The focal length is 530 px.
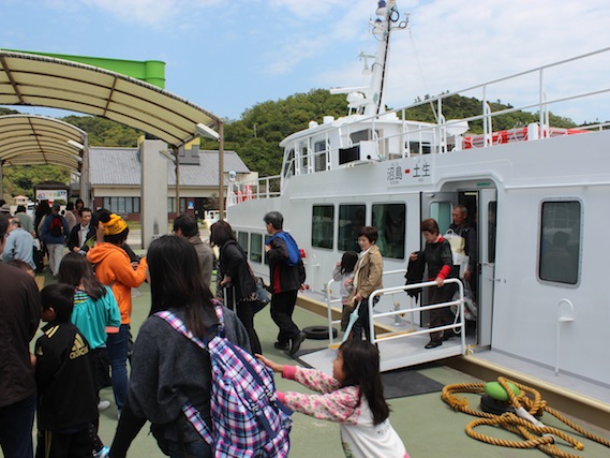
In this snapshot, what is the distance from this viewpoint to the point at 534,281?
18.5ft

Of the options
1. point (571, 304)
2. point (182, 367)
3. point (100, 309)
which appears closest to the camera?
point (182, 367)

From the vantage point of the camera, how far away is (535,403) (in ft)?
15.3

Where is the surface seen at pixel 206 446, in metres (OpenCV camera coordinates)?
(-0.41, 0.90, 2.21)

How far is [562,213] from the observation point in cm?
540

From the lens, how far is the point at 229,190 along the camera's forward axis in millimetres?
16204

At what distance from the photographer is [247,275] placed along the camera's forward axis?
5.95 metres

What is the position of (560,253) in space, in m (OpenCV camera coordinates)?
(2.65, 0.26, 5.43)

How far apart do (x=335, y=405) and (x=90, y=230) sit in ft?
17.7

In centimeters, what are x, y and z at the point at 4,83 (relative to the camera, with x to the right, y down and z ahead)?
(-569, -277, 1020)

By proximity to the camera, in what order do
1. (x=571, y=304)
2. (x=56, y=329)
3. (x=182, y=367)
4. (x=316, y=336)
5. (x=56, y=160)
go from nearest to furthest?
(x=182, y=367) < (x=56, y=329) < (x=571, y=304) < (x=316, y=336) < (x=56, y=160)

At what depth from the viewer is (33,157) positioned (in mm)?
24448

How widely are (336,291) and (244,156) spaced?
55.6m

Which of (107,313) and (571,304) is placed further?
(571,304)

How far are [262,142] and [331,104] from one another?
62.3 feet

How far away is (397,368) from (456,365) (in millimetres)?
764

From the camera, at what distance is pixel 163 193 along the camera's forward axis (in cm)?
1670

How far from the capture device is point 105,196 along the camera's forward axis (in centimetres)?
4848

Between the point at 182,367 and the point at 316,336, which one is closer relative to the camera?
the point at 182,367

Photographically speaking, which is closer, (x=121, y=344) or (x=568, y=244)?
(x=121, y=344)

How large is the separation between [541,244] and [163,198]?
43.3ft

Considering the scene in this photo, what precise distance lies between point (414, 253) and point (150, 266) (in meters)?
4.61

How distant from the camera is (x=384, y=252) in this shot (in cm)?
830
